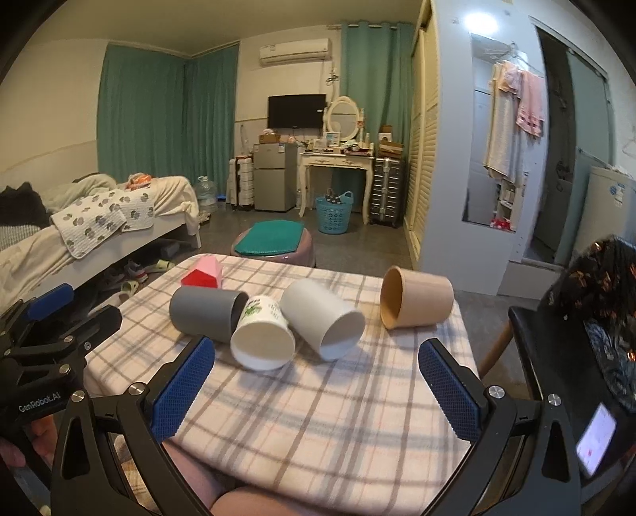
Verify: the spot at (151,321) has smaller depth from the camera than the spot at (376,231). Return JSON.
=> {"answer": true}
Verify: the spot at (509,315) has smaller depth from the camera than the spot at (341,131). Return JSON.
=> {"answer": true}
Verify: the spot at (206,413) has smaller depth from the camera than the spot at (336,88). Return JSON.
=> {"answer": true}
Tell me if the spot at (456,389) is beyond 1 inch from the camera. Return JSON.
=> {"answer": true}
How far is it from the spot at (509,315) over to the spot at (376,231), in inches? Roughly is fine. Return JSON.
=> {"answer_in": 77}
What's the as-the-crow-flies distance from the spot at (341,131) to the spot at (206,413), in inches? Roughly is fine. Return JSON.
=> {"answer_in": 112}
